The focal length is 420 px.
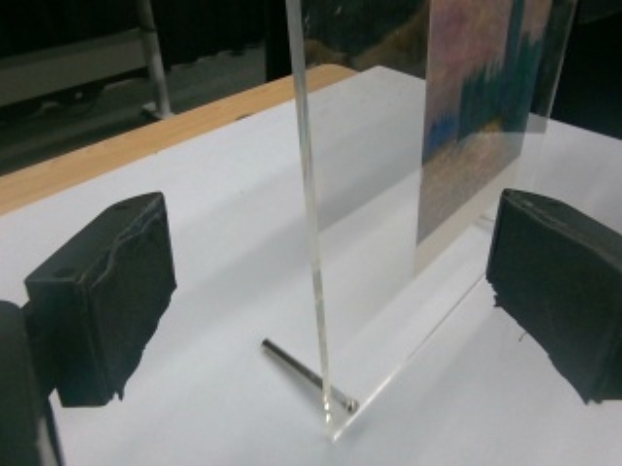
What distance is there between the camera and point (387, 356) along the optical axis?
0.262 meters

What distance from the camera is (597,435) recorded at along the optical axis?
0.756ft

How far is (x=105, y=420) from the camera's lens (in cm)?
22.2

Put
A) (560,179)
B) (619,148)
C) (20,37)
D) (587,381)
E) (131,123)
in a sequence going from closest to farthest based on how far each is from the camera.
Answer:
(587,381)
(560,179)
(619,148)
(20,37)
(131,123)

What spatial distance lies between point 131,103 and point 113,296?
89.94 inches

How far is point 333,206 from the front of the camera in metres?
0.157

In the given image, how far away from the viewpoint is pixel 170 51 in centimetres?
226.5

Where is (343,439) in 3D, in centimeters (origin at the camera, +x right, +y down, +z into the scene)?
(1.7, 10.9, 22.2)

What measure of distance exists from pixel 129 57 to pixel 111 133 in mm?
339

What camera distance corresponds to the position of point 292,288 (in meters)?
0.302

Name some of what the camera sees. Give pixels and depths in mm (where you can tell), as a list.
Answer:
- short silver metal pin [306,375]: 247 mm
- stand [310,195]

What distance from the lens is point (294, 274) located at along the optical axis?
31.4 cm

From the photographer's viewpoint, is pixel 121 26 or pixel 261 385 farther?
pixel 121 26

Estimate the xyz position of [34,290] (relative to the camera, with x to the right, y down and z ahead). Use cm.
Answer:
(-4.4, 0.9, 6.5)

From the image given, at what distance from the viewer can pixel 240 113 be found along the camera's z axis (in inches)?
22.28

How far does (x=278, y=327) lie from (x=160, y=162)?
0.240 m

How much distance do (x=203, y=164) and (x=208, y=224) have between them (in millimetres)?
98

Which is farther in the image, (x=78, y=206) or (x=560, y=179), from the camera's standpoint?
(x=560, y=179)
